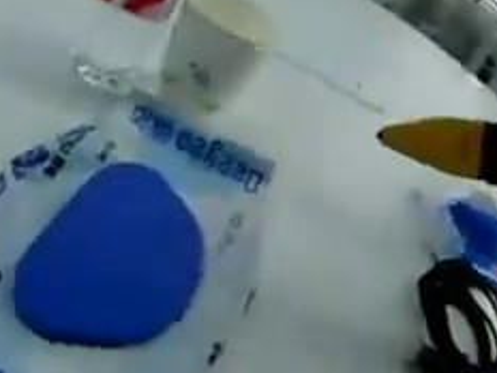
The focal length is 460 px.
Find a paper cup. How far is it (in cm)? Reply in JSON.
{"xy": [223, 31], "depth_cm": 25.9}
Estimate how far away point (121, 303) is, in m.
0.192
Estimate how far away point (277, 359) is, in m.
0.219
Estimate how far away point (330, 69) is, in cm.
49.9
